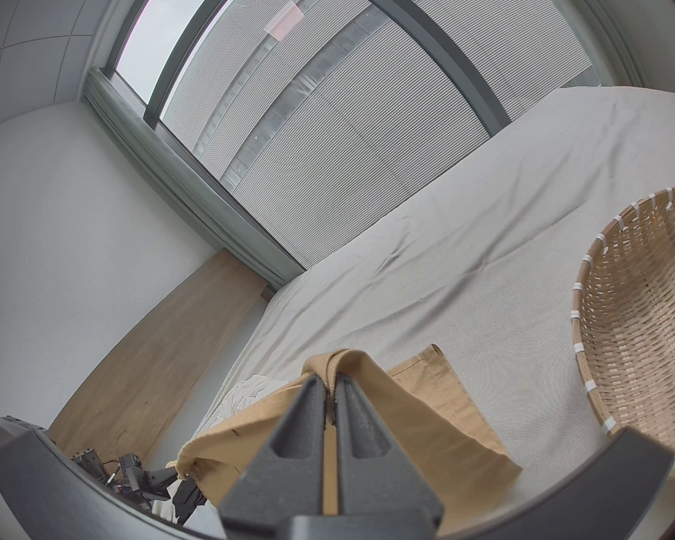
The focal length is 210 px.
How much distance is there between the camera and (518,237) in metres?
0.32

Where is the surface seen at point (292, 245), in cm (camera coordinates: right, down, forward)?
(-28.9, -15.5, 137.0)

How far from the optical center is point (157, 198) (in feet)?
3.76

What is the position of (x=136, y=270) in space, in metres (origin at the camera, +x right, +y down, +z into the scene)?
(-1.078, 0.012, 0.879)

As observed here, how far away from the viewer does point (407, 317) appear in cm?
39.7

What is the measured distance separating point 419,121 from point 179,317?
5.014ft

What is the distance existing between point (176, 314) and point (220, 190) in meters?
0.81

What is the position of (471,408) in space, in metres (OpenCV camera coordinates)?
(0.158, 0.162, 0.204)

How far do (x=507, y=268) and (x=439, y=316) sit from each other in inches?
5.45

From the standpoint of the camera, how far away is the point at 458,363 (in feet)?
0.86

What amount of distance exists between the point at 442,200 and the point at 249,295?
3.812 ft

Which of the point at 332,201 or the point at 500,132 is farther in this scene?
the point at 332,201

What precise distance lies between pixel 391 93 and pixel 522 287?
3.395 ft

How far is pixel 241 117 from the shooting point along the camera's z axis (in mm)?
1002

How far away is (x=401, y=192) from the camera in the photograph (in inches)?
41.93

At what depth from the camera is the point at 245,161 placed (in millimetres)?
1143

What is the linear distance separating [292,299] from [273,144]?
85.8 cm

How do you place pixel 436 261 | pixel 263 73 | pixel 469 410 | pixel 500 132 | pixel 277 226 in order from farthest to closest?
pixel 277 226 > pixel 263 73 > pixel 500 132 > pixel 436 261 > pixel 469 410

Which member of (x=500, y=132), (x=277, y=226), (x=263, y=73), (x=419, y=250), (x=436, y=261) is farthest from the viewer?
(x=277, y=226)

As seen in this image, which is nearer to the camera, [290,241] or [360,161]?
[360,161]

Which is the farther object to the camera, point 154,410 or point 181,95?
point 181,95

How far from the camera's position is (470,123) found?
0.82 metres

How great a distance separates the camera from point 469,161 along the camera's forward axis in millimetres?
710
